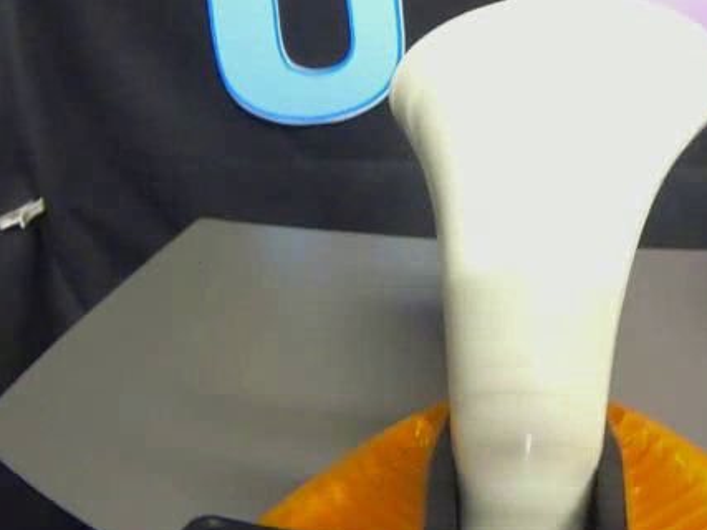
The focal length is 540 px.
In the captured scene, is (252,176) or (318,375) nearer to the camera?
(318,375)

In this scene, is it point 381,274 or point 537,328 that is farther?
point 381,274

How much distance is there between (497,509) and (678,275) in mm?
266

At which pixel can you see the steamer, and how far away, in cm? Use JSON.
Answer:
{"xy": [542, 236], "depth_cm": 10.7}

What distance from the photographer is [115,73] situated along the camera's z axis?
31.02 inches

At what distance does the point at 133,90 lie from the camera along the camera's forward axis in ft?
2.618

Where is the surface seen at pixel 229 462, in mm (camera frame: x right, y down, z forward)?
(-75, 123, 275)

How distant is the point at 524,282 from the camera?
0.108 m

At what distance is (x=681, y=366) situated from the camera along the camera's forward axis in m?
0.248

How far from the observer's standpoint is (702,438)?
0.693 feet

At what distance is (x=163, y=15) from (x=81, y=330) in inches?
22.76

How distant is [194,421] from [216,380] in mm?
37

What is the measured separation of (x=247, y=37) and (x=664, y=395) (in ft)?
2.323

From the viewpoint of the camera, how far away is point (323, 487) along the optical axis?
11.0 centimetres

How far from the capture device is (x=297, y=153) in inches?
30.94

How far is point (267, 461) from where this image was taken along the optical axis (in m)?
0.274

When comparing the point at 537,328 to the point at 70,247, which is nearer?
the point at 537,328

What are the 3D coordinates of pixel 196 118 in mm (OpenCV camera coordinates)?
(-258, -244, 799)
